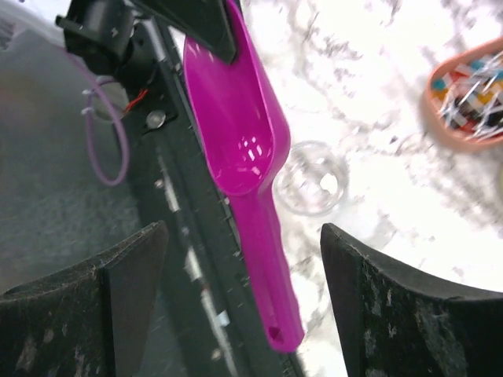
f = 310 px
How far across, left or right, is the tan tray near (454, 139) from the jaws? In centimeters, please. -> right by 21.8 cm
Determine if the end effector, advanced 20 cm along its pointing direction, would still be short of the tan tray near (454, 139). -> no
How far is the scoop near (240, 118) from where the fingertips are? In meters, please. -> 0.091 m
